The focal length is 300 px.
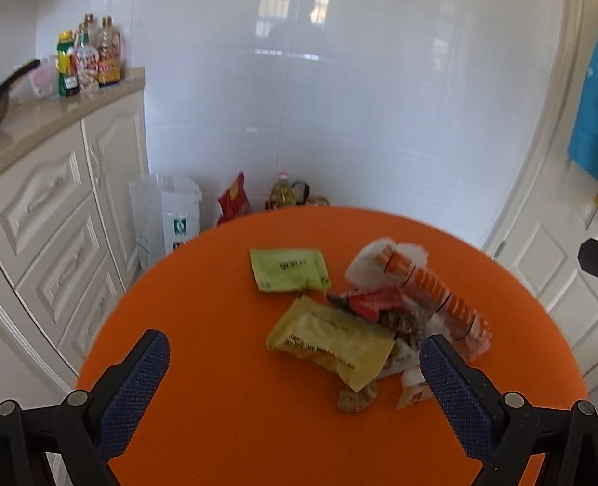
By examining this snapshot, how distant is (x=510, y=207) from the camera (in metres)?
1.292

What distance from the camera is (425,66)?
3.323 feet

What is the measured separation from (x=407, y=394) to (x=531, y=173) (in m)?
1.460

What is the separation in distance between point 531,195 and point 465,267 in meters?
1.151

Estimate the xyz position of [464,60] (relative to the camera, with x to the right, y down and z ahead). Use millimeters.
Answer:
(728, -783, 971)

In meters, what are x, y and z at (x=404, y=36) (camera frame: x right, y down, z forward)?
(0.433, -0.824, 0.939)

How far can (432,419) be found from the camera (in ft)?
0.782

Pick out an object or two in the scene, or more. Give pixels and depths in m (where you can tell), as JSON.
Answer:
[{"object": "round orange table", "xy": [219, 418]}, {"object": "yellow wrapper", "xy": [330, 341]}, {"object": "brown biscuit", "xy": [357, 398], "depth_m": 0.241}, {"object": "orange-and-white plastic bag", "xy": [441, 297]}, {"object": "red wrapper", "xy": [371, 302]}, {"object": "green packet", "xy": [289, 268], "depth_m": 0.370}]

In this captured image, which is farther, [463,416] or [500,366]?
[500,366]

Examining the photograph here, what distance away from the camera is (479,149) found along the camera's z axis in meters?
1.230

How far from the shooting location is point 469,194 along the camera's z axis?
139.0 centimetres

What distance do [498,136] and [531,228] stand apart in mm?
479

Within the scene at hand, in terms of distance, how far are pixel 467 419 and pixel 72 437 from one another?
112 mm

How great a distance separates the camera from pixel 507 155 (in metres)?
1.232

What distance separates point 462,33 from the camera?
897 millimetres

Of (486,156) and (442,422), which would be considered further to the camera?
(486,156)

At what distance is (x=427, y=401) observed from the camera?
254 millimetres
